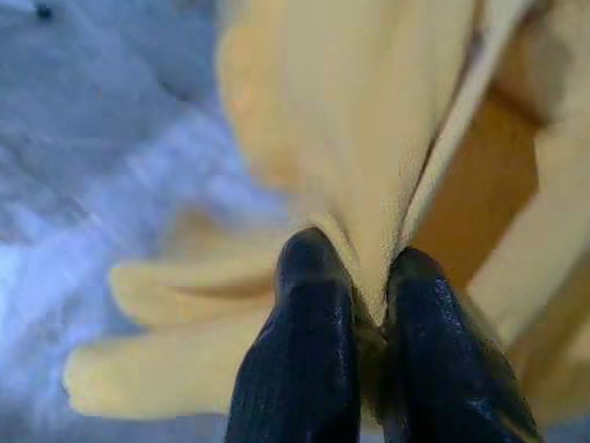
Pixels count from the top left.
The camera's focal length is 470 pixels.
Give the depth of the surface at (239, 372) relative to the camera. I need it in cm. 6.3 cm
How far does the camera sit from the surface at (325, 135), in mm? 104 mm
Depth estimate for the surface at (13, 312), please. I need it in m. 0.696 m
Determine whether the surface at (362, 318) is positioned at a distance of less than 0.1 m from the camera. Yep
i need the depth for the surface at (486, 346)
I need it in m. 0.063 m
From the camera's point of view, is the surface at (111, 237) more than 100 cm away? Nope
